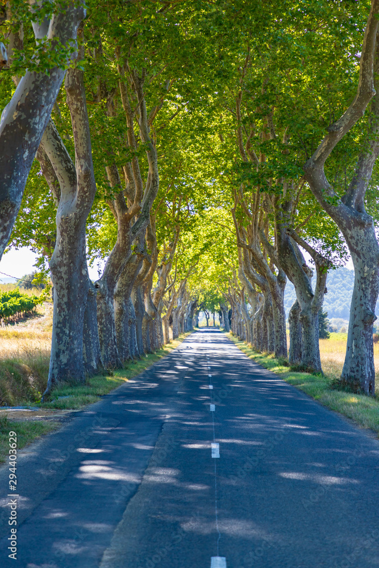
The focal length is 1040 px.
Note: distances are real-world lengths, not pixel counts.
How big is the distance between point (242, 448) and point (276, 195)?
2472 cm

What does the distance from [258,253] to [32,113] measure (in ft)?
130

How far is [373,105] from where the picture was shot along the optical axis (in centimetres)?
3091

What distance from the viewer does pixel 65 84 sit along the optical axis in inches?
1059

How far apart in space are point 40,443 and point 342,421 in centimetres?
703

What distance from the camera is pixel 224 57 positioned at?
3075 centimetres

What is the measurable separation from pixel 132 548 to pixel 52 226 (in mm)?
35572

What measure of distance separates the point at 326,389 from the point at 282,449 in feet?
44.3

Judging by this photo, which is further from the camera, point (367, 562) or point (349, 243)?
point (349, 243)

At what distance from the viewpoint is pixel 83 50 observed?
27.6m

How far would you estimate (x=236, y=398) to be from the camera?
26891 mm

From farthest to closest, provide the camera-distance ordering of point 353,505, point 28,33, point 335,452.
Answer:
point 28,33, point 335,452, point 353,505

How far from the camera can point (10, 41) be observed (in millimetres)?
22094

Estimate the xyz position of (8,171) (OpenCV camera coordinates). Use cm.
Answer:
(-259, -161, 1483)

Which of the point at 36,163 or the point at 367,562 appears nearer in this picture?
the point at 367,562

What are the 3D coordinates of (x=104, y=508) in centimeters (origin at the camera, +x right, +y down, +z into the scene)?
(-84, 223, 1030)

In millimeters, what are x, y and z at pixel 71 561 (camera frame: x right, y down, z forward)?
(-915, 2149, 8047)

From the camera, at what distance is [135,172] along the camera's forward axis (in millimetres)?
40406

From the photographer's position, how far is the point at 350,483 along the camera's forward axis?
1216 cm

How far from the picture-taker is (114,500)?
1082cm

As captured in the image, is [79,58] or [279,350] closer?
[79,58]

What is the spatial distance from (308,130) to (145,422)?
1321 cm

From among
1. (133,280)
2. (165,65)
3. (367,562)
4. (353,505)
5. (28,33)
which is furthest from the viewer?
(133,280)
